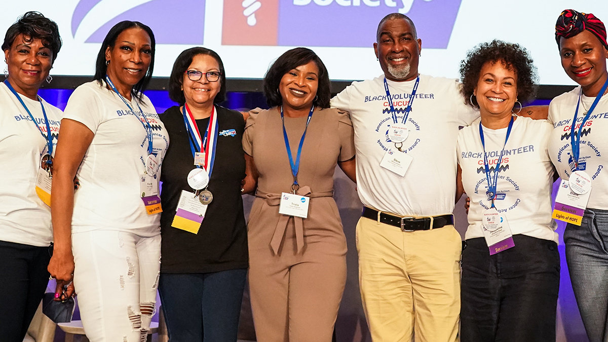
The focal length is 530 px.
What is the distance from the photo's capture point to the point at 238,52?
3.65 m

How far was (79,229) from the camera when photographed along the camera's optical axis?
2.24 m

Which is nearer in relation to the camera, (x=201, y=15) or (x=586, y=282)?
(x=586, y=282)

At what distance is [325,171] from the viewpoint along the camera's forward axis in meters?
2.71

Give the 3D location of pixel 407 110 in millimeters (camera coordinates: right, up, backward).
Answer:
(535, 314, -2748)

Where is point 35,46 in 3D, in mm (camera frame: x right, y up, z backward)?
(-1306, 603, -2586)

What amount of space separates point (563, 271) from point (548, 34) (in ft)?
5.52

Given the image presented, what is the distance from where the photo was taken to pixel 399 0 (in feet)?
11.7

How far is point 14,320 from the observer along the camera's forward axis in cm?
226

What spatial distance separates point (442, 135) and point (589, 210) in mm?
751

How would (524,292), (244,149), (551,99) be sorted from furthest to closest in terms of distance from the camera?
(551,99) > (244,149) > (524,292)

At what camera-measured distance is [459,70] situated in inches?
115

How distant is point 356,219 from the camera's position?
13.1ft

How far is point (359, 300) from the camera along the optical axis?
398cm

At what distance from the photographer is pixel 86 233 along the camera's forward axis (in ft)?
7.31

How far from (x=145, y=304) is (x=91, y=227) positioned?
0.46 meters

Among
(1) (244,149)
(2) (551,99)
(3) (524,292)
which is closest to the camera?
(3) (524,292)

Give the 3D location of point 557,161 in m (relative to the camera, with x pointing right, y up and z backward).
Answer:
(1.18, 0.04, -2.48)

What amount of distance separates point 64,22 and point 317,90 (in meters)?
2.04

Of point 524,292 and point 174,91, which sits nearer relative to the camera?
point 524,292

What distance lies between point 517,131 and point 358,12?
1.48 metres

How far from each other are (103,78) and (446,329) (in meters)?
2.03

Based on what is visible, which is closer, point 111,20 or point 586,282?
point 586,282
